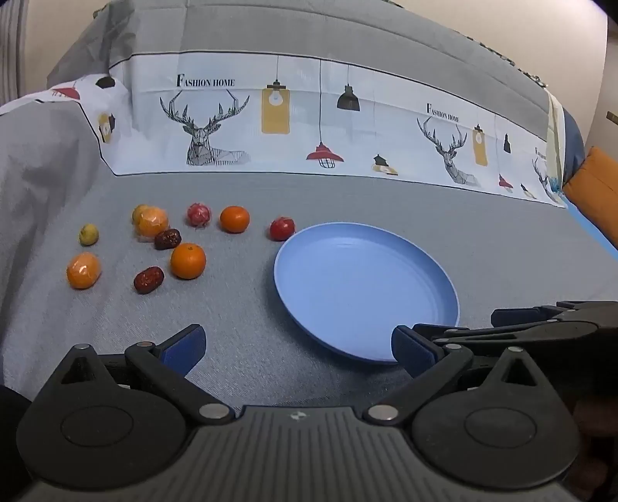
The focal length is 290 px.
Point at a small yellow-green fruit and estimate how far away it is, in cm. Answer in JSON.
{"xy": [88, 234], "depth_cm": 28.1}
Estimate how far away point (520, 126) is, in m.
0.742
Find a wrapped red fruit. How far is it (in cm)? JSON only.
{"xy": [198, 215], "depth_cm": 34.1}
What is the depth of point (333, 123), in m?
0.589
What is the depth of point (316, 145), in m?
0.579
